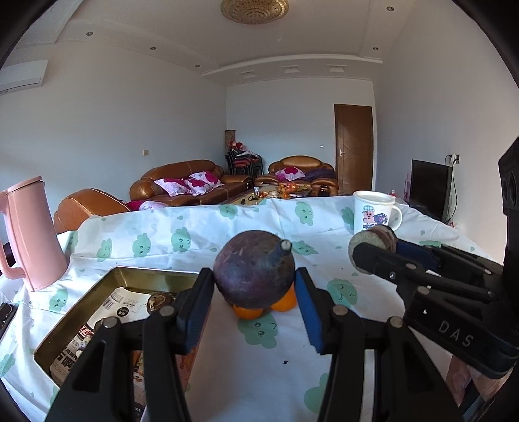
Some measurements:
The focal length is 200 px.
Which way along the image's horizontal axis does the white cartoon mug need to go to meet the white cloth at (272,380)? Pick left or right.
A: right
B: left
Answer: B
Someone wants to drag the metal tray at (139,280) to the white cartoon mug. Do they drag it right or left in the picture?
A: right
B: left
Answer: A
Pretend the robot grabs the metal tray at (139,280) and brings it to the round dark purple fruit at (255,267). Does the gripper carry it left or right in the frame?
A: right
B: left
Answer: A
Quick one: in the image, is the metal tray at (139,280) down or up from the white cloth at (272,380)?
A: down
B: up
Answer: B
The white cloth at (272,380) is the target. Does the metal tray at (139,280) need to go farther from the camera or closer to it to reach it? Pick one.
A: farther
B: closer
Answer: B
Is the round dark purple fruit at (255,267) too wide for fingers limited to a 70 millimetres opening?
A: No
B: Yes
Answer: A
